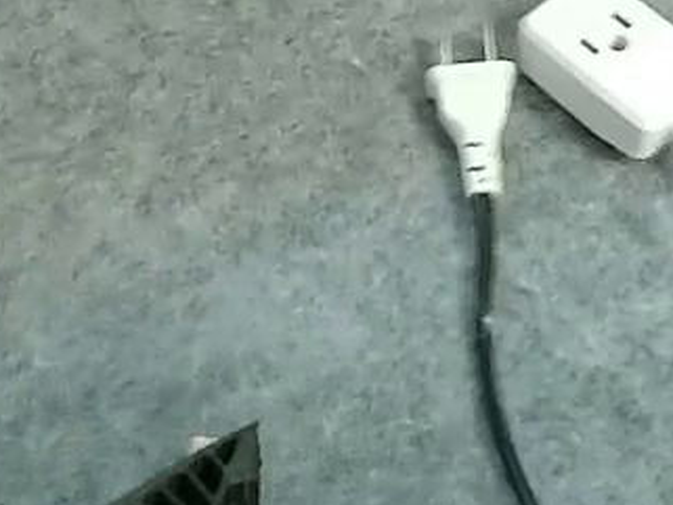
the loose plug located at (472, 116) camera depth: 26.5 centimetres
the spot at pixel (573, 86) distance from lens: 26.1 centimetres
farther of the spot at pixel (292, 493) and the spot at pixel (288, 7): the spot at pixel (288, 7)
